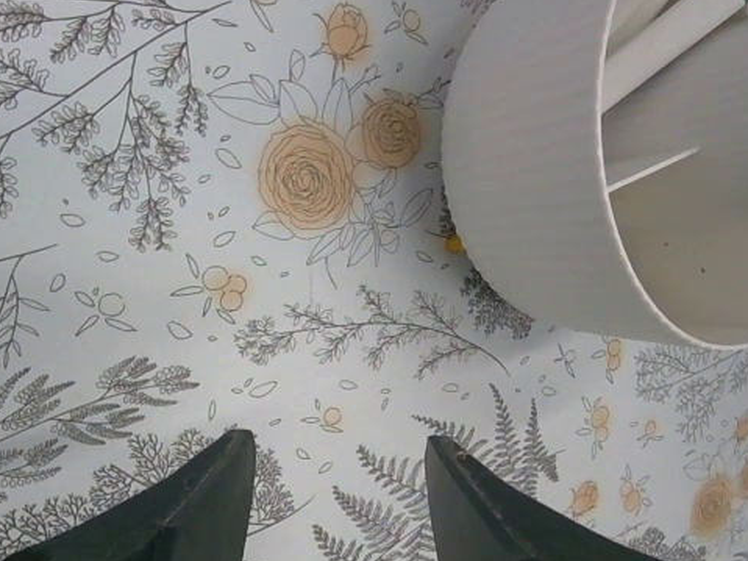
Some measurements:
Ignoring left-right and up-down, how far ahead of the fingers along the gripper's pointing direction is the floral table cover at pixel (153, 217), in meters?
Roughly 0.09 m.

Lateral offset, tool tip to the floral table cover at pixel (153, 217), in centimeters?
Close to 6 cm to the left.

